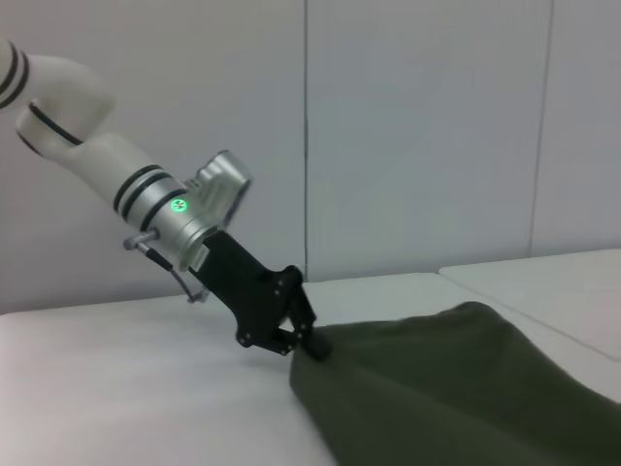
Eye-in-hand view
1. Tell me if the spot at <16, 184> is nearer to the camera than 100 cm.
Yes
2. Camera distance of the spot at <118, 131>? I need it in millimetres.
Close to 723 mm.
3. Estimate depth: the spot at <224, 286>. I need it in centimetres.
Approximately 51 cm.
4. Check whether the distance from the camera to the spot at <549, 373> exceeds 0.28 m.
Yes
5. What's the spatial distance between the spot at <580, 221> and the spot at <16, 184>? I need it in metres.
Looks like 0.84 m.
